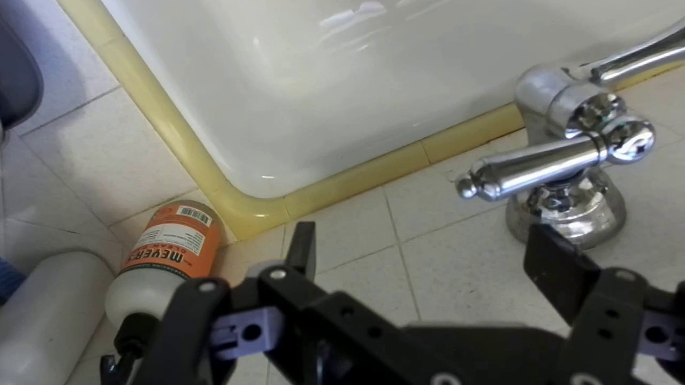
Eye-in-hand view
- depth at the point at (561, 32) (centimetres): 38
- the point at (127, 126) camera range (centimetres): 34
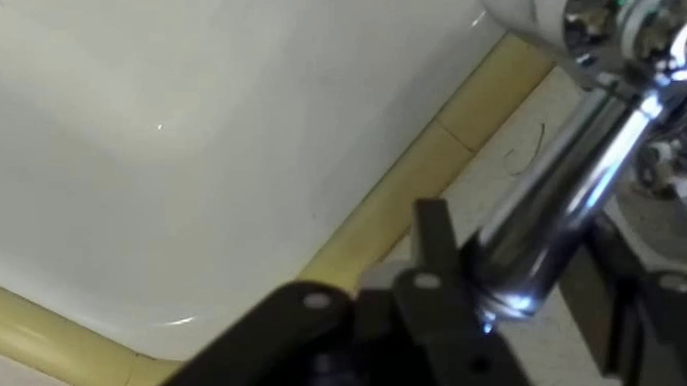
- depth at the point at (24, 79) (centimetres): 47
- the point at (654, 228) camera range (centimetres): 23
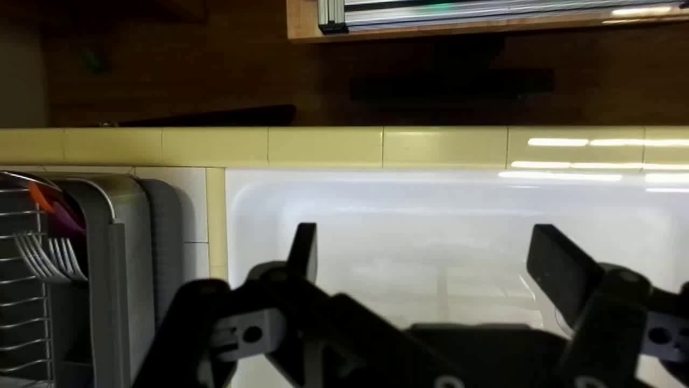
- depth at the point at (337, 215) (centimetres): 71
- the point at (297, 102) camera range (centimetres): 149
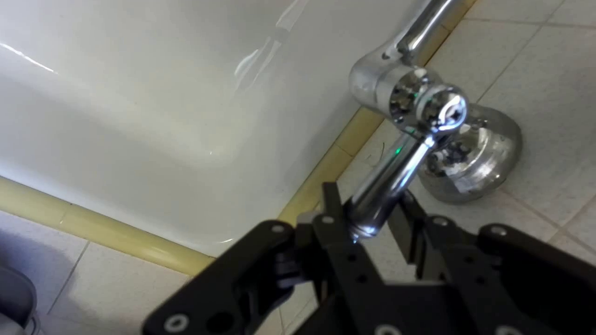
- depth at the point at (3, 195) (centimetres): 31
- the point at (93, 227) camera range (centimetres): 34
